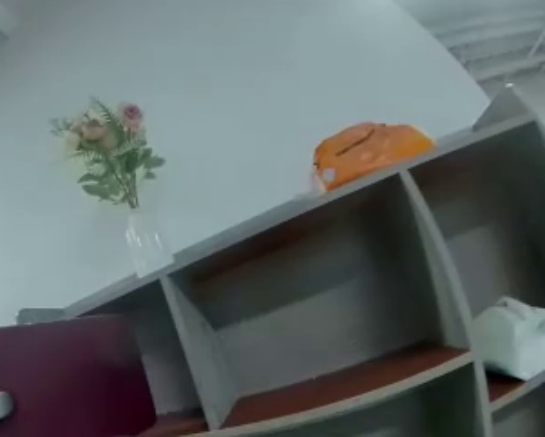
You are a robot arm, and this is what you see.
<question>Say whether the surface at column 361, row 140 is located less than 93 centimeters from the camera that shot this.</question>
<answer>Yes.</answer>
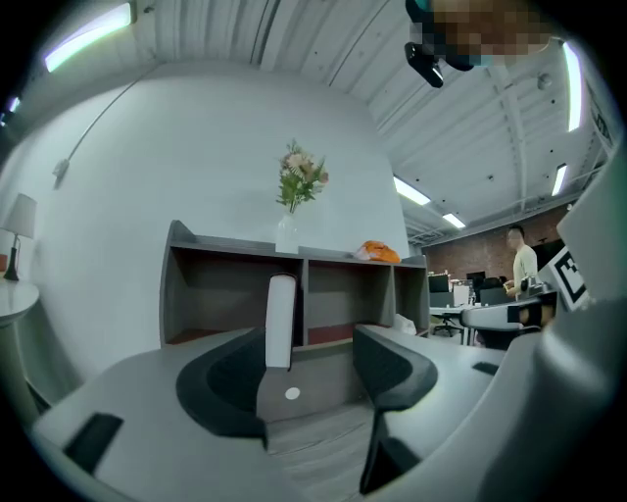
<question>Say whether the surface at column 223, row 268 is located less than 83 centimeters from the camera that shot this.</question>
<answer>Yes.</answer>
